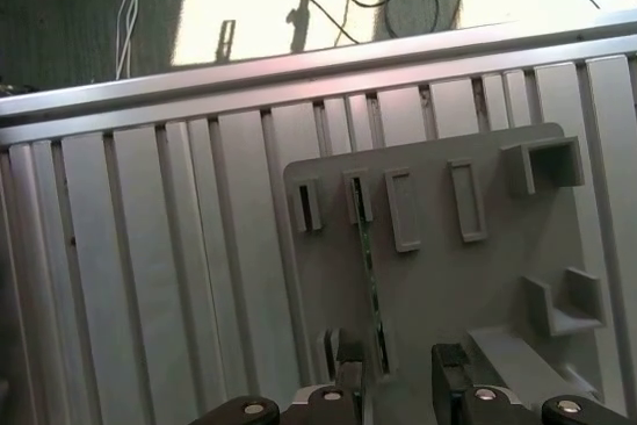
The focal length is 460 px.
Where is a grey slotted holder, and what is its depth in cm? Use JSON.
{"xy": [486, 282], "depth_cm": 33.3}
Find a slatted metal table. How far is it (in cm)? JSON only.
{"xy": [151, 249], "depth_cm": 34.0}
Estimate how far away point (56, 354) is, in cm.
33.9
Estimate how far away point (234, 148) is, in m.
0.342
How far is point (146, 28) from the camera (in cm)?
118.2
